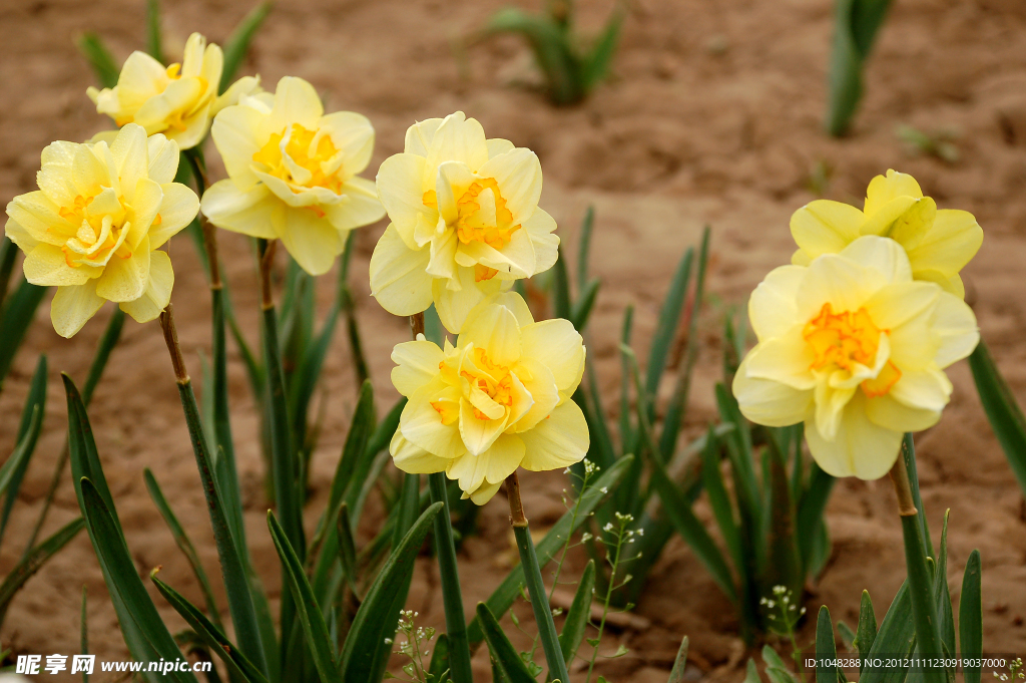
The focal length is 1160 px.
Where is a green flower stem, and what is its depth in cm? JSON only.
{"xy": [215, 510], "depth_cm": 45.6}
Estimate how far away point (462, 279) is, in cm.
39.3
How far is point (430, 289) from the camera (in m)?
0.398
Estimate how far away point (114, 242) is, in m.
0.396
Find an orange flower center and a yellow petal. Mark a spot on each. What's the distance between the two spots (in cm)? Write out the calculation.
Orange flower center: at (850, 346), depth ≈ 34.4 cm
Yellow petal: at (856, 444), depth ≈ 35.1 cm
Offset in the image plane ≈ 3.0 cm
Depth offset = 35.1 - 34.4 = 0.7 cm
Straight-line distance = √(offset in the image plane² + depth offset²) = √(3.0² + 0.7²) = 3.1 cm
